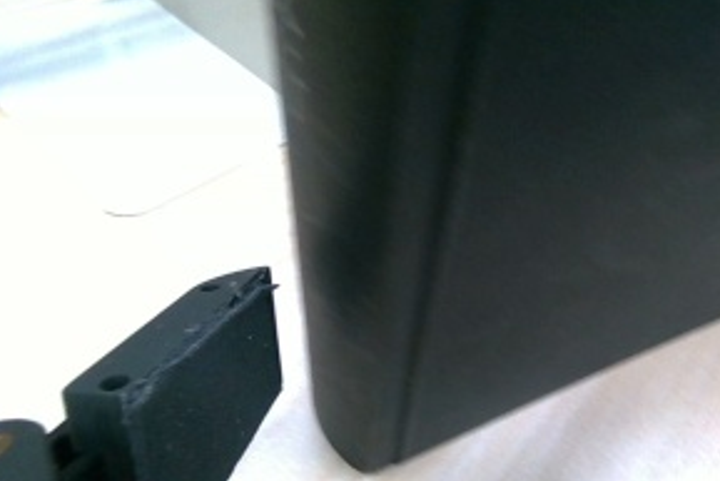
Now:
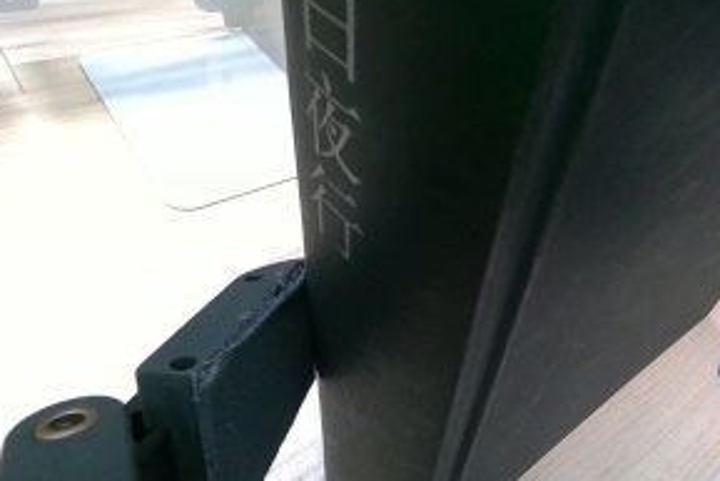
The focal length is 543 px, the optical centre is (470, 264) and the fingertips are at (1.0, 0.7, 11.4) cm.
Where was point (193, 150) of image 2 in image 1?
[118, 143]
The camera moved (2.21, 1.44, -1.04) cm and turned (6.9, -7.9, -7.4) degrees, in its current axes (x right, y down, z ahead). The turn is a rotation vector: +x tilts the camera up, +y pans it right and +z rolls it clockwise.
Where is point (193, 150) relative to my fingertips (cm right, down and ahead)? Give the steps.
In image 1: (118, 143)
Lens distortion: small
With the camera's turn undone = (118, 143) rotated by (-6.9, 7.9, 7.4) degrees = (235, 181)
Disparity in x = 235 - 193 = 42 px
Pixels from centre = 235 - 470 = -235 px
Depth = (focal length * move right - pixels from centre * move ahead) / disparity = (543 * 2.21 - (-235) * (-1.04)) / 42 = (1200.03 - 244.4) / 42 = 955.63 / 42 = 22.8 cm
Right of the camera = (x - centre x) * depth / focal length = (193 - 470) * 22.8 / 543 = -11.6 cm
Down from the camera = (y - centre y) * depth / focal length = (150 - 264) * 22.8 / 543 = -4.8 cm
From the fingertips = (right, down, depth) - fingertips = (-11.6, -4.8, 22.8) - (1.0, 0.7, 11.4) = (-12.6, -5.5, 11.4) cm
Would closing now pinch that exact spot? no
